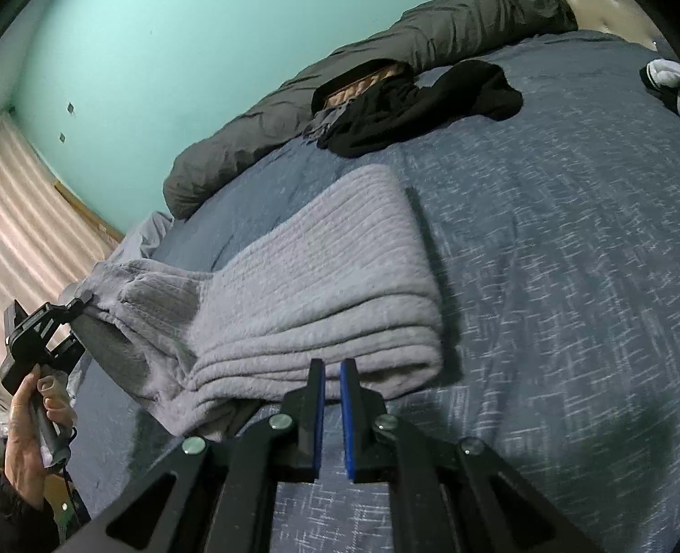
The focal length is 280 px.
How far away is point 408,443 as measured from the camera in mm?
64

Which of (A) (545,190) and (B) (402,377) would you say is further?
(A) (545,190)

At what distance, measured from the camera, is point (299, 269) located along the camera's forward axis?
25.4 cm

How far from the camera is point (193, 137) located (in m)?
1.130

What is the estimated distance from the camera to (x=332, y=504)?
12.1cm

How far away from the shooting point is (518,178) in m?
0.203

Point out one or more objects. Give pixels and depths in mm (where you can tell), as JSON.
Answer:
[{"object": "blue bedspread", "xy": [559, 257], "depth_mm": 141}, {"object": "rolled dark grey duvet", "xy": [392, 47]}, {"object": "black garment", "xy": [422, 107], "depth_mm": 338}, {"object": "grey ribbed knit garment", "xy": [313, 276], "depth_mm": 237}]

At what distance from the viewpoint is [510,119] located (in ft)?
0.876

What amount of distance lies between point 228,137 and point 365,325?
1.021m

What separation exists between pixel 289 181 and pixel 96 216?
1.979 m

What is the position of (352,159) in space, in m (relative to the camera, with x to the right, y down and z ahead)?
(0.023, -0.199, 0.444)

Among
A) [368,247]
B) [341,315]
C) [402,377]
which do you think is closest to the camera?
[402,377]

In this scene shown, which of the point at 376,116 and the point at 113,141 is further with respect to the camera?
the point at 113,141

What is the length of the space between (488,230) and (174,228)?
140.3 cm

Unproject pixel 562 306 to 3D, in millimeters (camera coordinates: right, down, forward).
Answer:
(130, 15, 123)

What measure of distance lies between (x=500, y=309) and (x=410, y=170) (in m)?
0.217

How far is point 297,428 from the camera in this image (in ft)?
0.241

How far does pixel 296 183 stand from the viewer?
0.524 metres
